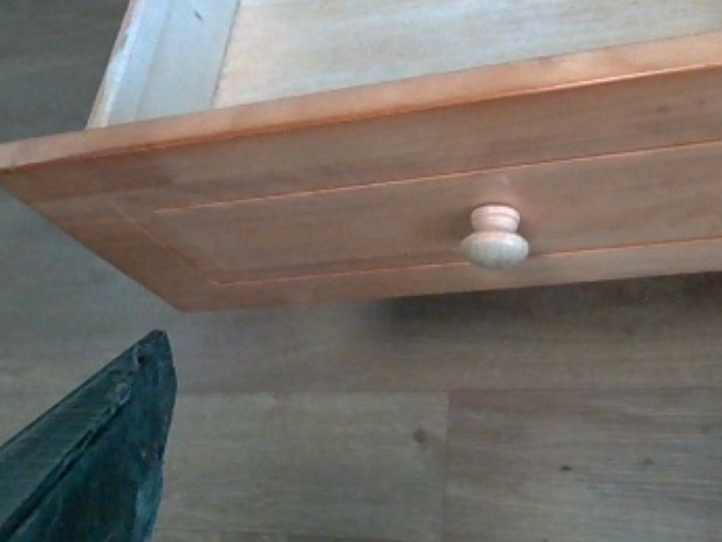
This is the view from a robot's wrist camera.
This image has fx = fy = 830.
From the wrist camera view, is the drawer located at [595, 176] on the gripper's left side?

No.

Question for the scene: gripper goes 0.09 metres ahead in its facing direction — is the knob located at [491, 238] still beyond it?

Yes.

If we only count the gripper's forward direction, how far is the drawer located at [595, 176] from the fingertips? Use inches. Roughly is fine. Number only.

7

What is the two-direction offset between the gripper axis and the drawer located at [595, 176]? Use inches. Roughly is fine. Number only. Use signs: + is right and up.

2, -3

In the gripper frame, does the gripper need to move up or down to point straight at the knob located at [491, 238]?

down

